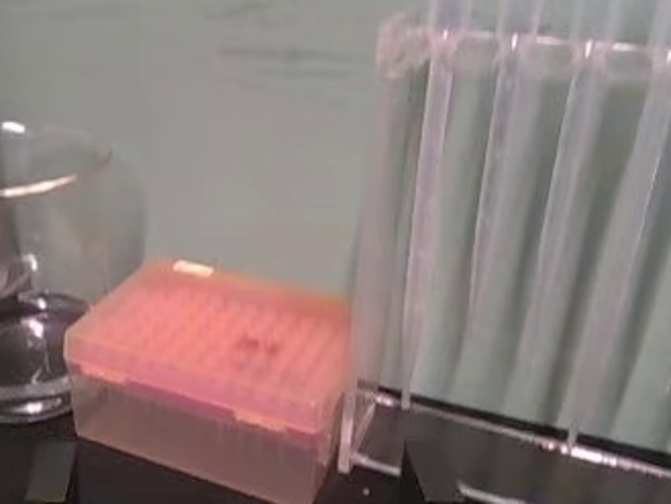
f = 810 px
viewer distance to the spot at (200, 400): 32.0cm
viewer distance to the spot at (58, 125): 40.0cm
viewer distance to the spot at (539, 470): 36.4cm
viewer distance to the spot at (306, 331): 35.1cm
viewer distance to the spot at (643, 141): 32.5cm
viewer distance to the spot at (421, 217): 36.5cm
